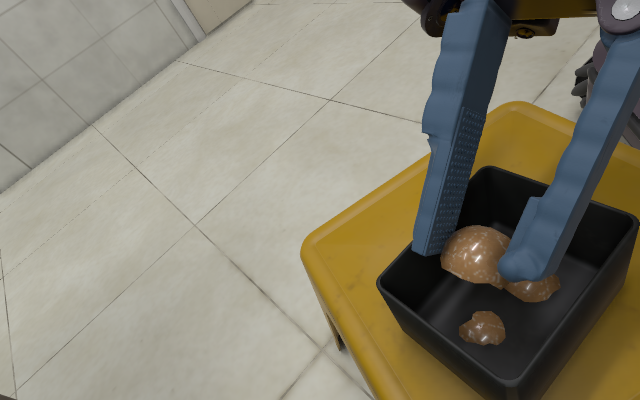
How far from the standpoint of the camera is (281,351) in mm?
634

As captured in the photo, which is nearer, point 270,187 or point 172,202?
point 270,187

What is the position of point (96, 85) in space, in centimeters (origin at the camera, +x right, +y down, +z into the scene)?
(-100.9, -51.7, 174.9)

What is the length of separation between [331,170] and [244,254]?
26.9 centimetres

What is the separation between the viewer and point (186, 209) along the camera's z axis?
40.04 inches

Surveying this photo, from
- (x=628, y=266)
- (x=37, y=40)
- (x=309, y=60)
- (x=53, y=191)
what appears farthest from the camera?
(x=37, y=40)

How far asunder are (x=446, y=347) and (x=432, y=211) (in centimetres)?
7.9

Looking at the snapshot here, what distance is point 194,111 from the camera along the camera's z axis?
4.646 ft

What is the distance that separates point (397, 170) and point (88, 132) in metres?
1.54

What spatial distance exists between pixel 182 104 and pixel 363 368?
142.6 centimetres

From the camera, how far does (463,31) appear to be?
0.21 metres

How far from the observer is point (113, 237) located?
1.07 meters

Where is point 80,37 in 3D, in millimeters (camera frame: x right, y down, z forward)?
(-1021, -693, 1652)

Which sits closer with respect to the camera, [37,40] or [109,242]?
[109,242]

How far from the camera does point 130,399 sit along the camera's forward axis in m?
0.69

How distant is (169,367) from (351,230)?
51.6cm

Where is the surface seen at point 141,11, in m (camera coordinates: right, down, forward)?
(-0.811, -0.856, 1.760)

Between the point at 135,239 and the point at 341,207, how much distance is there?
58.3 centimetres

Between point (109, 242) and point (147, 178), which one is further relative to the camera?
point (147, 178)

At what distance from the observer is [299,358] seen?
61.3 cm

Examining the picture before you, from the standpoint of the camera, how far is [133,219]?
1091mm

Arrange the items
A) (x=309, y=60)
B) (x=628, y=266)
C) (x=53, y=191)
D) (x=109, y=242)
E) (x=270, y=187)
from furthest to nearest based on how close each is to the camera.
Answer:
(x=53, y=191)
(x=309, y=60)
(x=109, y=242)
(x=270, y=187)
(x=628, y=266)

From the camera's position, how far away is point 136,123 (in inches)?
61.84
